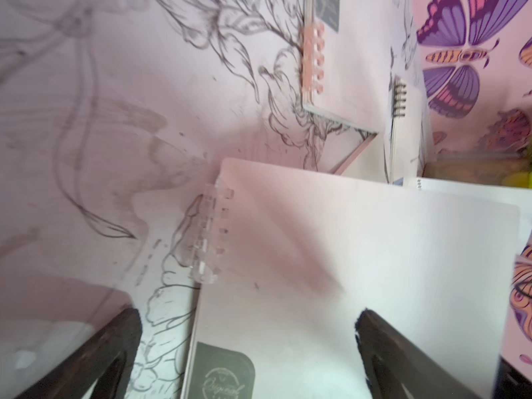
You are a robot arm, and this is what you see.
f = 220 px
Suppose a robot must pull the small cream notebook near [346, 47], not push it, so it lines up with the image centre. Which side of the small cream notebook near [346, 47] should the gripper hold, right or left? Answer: left
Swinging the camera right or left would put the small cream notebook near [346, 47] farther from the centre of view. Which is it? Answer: left
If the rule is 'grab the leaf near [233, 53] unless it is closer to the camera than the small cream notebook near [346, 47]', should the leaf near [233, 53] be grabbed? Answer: no
